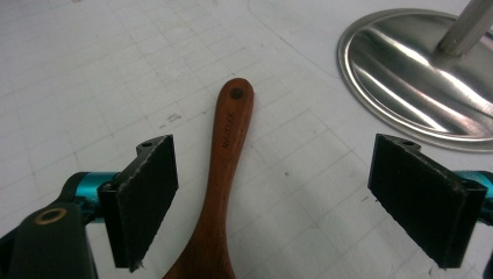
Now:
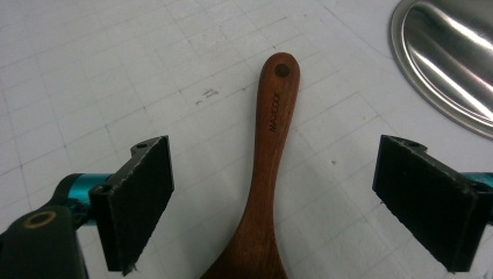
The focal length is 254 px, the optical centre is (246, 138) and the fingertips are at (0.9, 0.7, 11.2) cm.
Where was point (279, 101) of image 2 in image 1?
[233, 121]
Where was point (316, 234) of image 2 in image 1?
[270, 242]
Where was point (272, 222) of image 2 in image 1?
[224, 232]
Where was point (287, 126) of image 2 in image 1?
[241, 142]
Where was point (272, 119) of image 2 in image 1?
[226, 136]
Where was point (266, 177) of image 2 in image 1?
[218, 189]
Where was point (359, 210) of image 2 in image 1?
[311, 217]
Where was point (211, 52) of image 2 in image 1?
[175, 82]
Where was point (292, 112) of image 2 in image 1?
[246, 130]
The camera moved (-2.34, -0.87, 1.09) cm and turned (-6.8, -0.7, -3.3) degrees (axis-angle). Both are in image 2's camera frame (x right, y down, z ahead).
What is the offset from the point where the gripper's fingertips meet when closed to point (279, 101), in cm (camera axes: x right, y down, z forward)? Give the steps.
Same point in image 1: (233, 121)
Lens distortion: small
Corrected for the turn = (233, 121) rotated by (6.8, 0.7, 3.3) degrees = (238, 90)
Disparity in x = 238 - 279 = -41 px
Pixels from centre = 238 - 246 = -8 px
Depth = (focal length × move right - pixels from centre × move ahead) / disparity = (254 × (-2.34) - (-8) × 1.09) / (-41) = (-594.36 - (-8.72)) / (-41) = -585.64 / (-41) = 14.3 cm
Right of the camera = (x - centre x) × depth / focal length = (279 - 246) × 14.3 / 254 = 1.9 cm
Down from the camera = (y - centre y) × depth / focal length = (101 - 138) × 14.3 / 254 = -2.1 cm
From the fingertips = (right, down, depth) - fingertips = (1.9, -2.1, 14.3) - (0.9, 0.7, 11.2) = (1.0, -2.8, 3.1) cm
Is that point where the fingertips would close? no
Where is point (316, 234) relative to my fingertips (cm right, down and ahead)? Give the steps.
Same point in image 1: (270, 242)
Lens distortion: small
Corrected for the turn = (270, 242) rotated by (6.8, 0.7, 3.3) degrees = (267, 210)
Disparity in x = 267 - 316 = -49 px
Pixels from centre = 267 - 246 = 21 px
Depth = (focal length × move right - pixels from centre × move ahead) / disparity = (254 × (-2.34) - 21 × 1.09) / (-49) = (-594.36 - 22.89) / (-49) = -617.25 / (-49) = 12.6 cm
Right of the camera = (x - centre x) × depth / focal length = (316 - 246) × 12.6 / 254 = 3.5 cm
Down from the camera = (y - centre y) × depth / focal length = (234 - 138) × 12.6 / 254 = 4.8 cm
From the fingertips = (right, down, depth) - fingertips = (3.5, 4.8, 12.6) - (0.9, 0.7, 11.2) = (2.6, 4.1, 1.4) cm
Is that point where the fingertips would close? no
